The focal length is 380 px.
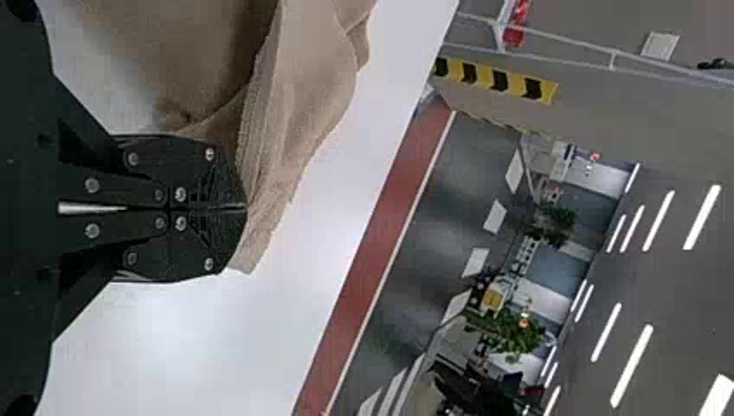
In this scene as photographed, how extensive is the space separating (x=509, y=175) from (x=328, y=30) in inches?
277.71

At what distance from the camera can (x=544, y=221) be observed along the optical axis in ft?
44.665

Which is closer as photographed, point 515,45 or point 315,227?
point 315,227

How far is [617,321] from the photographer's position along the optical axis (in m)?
7.074

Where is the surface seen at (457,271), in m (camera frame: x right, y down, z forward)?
(1.381, 1.050, 6.089)

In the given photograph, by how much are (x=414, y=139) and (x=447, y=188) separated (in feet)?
4.138

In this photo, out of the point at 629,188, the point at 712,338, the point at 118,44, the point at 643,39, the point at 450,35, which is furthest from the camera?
the point at 629,188

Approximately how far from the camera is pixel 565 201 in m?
13.446

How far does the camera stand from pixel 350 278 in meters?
2.651

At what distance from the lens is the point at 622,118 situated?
1898mm

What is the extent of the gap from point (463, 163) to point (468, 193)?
0.803 metres

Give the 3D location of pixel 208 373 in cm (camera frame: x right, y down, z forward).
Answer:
(-19.5, 19.9, 44.5)

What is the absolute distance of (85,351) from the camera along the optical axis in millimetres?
310

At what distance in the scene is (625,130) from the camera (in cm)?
201.9

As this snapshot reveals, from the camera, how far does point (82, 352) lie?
0.308 meters

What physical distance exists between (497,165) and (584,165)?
9.177 meters

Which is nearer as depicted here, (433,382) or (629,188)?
(433,382)

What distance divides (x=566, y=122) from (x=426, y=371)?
5.942m

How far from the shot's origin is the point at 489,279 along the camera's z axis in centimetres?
909.9

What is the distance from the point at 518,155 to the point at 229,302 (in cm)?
710.4

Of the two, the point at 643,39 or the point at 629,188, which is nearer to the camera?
the point at 643,39

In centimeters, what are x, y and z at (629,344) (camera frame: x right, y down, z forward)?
(400.0, 214.4, 580.2)

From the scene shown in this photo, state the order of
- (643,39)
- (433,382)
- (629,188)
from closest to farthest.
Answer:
(643,39), (433,382), (629,188)
